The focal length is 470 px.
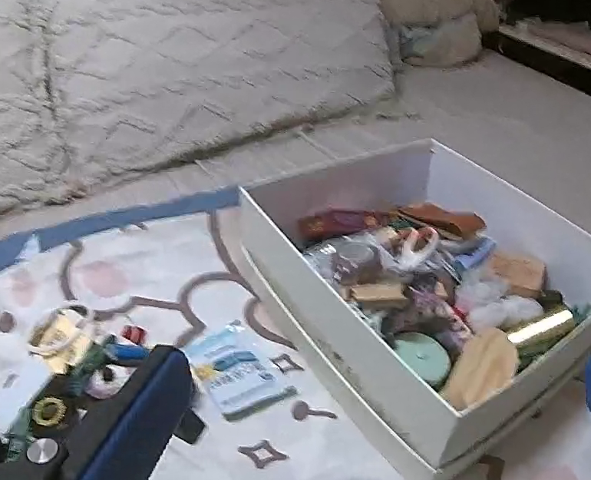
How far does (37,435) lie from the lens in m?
0.33

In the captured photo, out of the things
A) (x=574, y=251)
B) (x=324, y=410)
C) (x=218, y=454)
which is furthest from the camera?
(x=574, y=251)

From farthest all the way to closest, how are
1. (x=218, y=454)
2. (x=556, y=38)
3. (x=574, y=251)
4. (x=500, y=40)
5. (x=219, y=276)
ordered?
(x=500, y=40), (x=556, y=38), (x=219, y=276), (x=574, y=251), (x=218, y=454)

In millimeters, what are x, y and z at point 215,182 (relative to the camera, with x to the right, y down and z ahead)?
(-122, -85, 701)

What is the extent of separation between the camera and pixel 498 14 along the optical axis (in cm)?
120.8

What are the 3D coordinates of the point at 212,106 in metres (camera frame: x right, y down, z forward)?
(-0.142, -0.217, 0.754)

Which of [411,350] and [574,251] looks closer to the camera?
[411,350]

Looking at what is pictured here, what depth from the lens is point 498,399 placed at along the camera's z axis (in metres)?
0.27

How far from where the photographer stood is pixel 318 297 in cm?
36.2

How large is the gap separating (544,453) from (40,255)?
1.774 ft

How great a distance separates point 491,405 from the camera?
267 mm

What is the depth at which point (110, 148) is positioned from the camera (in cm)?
70.0

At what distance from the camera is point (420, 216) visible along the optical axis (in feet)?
1.70

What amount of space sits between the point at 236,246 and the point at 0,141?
422mm

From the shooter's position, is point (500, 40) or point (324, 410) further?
point (500, 40)

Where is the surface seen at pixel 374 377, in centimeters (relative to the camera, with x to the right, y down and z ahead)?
(5.3, 9.8, 32.1)

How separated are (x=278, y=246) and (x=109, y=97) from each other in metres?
0.47

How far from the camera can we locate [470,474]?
32.3cm

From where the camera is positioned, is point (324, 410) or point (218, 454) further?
point (324, 410)

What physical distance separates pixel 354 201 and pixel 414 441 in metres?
0.31

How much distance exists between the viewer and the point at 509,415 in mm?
306

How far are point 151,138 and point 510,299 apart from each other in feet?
1.89

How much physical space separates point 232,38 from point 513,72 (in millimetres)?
818
